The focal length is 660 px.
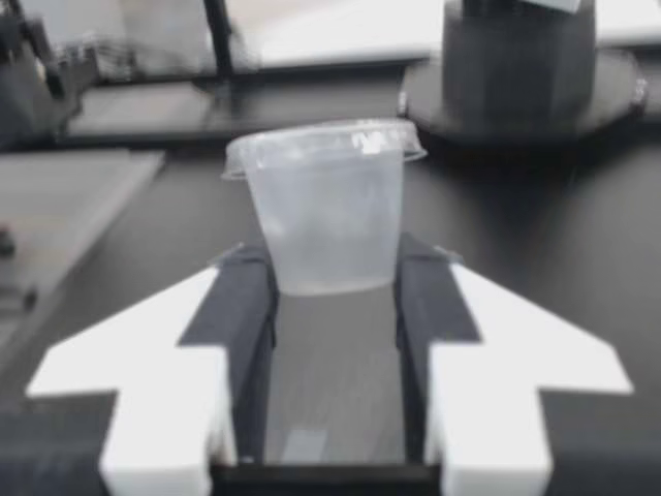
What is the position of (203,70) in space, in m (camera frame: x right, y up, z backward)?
(-0.153, 0.230, -0.813)

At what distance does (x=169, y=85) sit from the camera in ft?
2.727

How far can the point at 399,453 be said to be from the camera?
0.300 meters

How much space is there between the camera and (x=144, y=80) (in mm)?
834

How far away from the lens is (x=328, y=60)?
77.4 cm

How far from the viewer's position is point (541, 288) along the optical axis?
0.385 m

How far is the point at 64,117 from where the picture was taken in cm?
72.6

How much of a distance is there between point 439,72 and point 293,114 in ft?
0.500

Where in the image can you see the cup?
(324, 208)

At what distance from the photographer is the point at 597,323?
0.354 m

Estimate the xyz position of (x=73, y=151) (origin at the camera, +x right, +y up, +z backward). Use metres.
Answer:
(-0.272, 0.114, -0.706)

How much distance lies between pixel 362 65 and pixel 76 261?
418 millimetres

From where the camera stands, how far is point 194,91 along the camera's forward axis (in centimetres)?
79.5

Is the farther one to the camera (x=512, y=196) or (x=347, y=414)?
(x=512, y=196)

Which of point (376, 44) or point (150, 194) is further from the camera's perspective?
point (376, 44)

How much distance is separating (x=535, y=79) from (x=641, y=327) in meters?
0.239

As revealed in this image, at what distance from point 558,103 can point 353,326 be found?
27.1 cm
